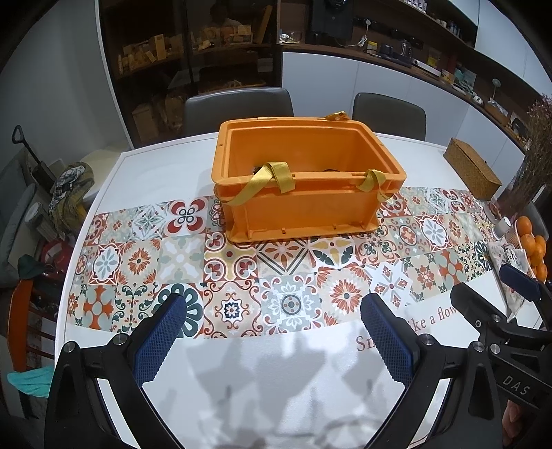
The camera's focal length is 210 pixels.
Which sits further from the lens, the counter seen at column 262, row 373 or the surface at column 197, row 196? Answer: the surface at column 197, row 196
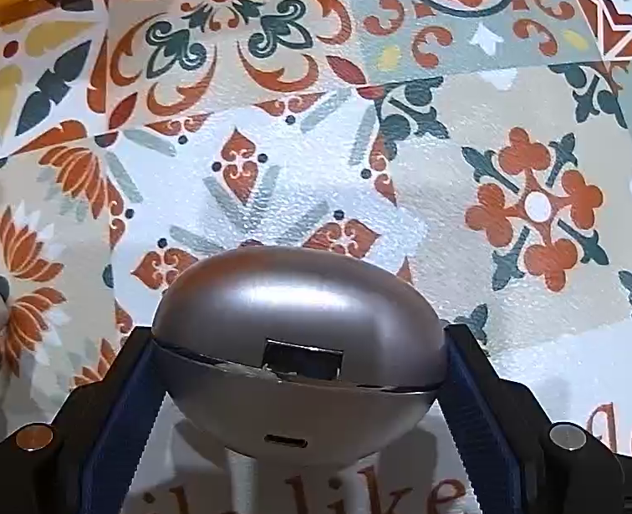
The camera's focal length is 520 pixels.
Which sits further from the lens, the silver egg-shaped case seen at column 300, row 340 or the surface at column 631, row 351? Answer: the surface at column 631, row 351
